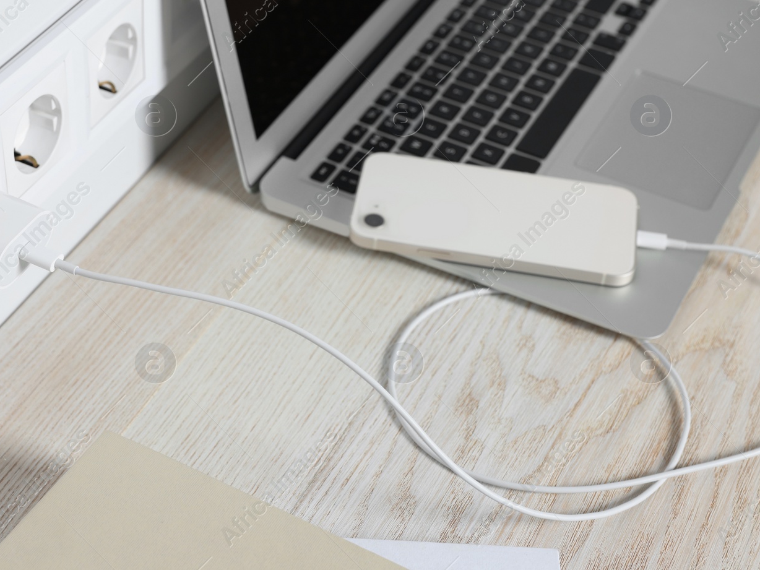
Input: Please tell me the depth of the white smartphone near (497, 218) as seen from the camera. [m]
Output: 0.60 meters.
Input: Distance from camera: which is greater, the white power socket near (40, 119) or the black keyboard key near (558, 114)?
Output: The black keyboard key.
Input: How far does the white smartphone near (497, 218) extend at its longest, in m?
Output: 0.13 meters.
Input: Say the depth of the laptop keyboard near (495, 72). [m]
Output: 0.70 meters.
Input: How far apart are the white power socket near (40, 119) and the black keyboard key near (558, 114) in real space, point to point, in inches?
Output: 10 inches.
